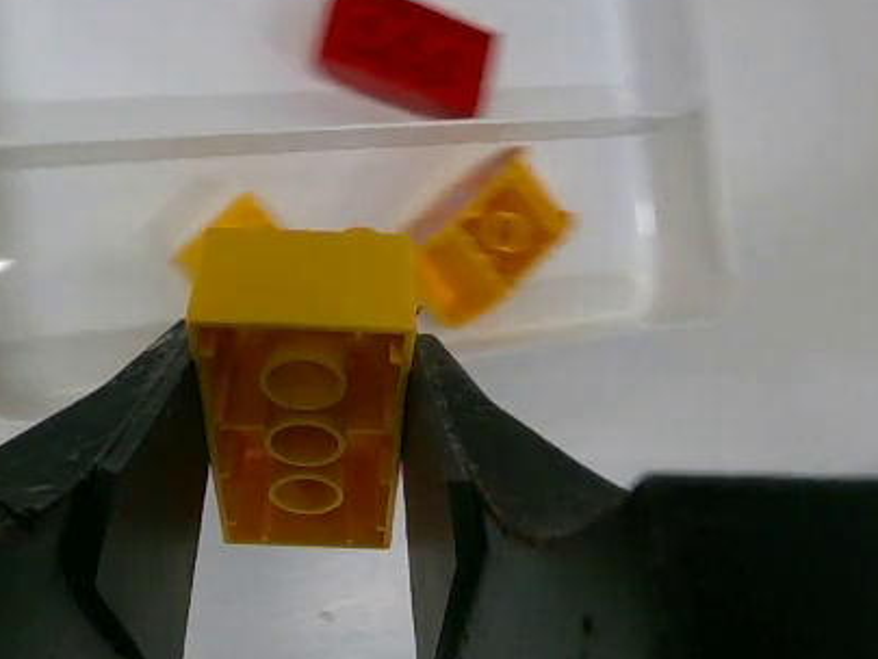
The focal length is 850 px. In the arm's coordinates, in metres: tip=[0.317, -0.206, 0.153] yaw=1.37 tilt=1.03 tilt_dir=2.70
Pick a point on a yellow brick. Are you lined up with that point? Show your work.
Yellow brick: pixel (304, 295)
Going straight down, the gripper lands at: (305, 347)
Gap right in the picture ≈ -0.009 m
Gap up in the picture ≈ 0.007 m
Picture right, in the arm's axes = (cos(yaw), sin(yaw)) = (cos(1.37), sin(1.37)) = (0.199, 0.980)
Picture up, in the arm's axes = (-sin(yaw), cos(yaw)) = (-0.980, 0.199)
Move = gap right * picture right + gap up * picture up = -0.009 * (0.199, 0.980) + 0.007 * (-0.980, 0.199) = (-0.009, -0.007) m
New position = tip + move = (0.317, -0.206) + (-0.009, -0.007) = (0.308, -0.213) m
Distance to move = sqrt((-0.009)^2 + (-0.007)^2) = 0.011 m
Lined up (within 0.02 m)? 0.011 < 0.02, so yes
